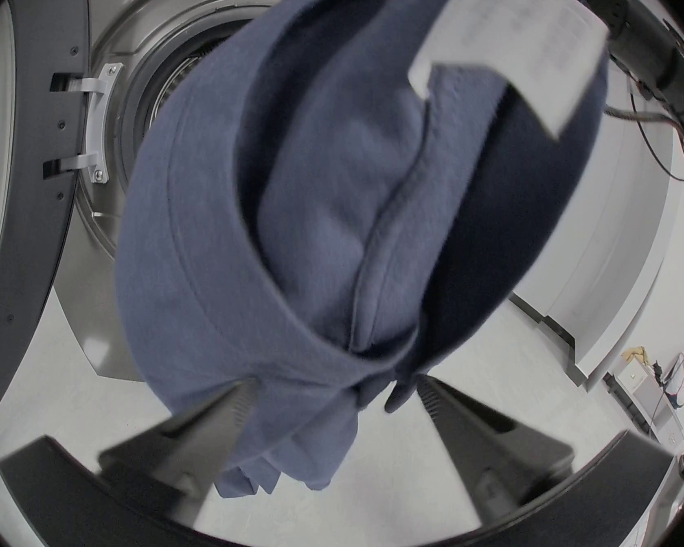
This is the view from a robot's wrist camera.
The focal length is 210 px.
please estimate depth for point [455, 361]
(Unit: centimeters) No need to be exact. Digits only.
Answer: 75
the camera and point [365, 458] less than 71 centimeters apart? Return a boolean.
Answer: True
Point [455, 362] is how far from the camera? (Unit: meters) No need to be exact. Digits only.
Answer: 0.74
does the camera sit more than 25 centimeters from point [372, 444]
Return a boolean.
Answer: True
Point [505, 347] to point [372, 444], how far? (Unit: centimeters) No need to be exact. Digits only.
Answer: 103
